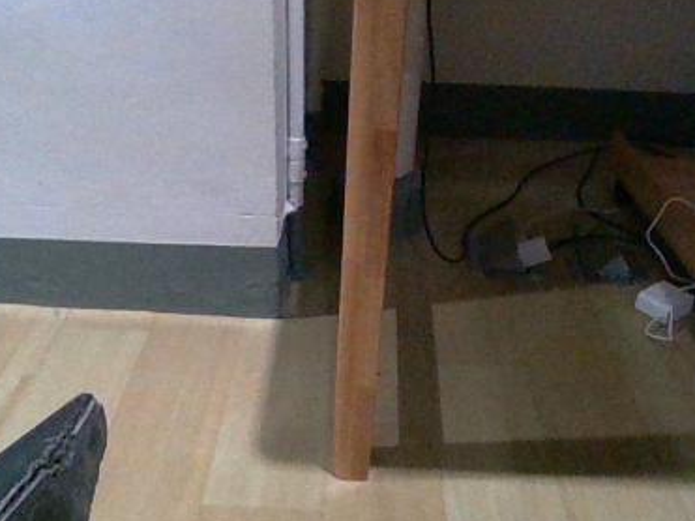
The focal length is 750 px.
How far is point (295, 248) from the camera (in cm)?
102.2
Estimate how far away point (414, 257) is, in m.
1.167
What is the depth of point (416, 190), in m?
1.275
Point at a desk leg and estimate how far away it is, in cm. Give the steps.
Position in the image: (366, 186)
Endpoints: (347, 144), (396, 146)
Span in the image = √((396 − 347)² + (146 − 144)²) = 49 px
True span ≈ 3.8 cm
Distance from the camera = focal length × true span / span in the image = 750 × 3.8 / 49 = 58.2 cm
